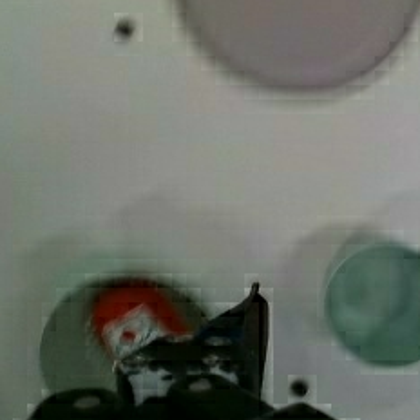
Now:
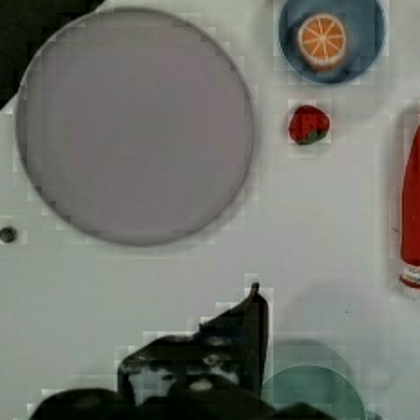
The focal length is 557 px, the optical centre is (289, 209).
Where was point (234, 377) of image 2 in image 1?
on the gripper
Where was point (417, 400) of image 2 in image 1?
out of view
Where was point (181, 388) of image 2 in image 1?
on the gripper
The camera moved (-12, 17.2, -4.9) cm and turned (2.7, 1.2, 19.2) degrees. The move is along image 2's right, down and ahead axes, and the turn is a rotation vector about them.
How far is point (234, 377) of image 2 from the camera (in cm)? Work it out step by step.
Match in image 1: it moves with the camera, so can't triangulate
Estimated depth ≈ 11.0 cm
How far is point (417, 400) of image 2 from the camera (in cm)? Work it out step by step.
Match in image 1: out of view, so can't triangulate
Estimated depth ≈ 58.8 cm
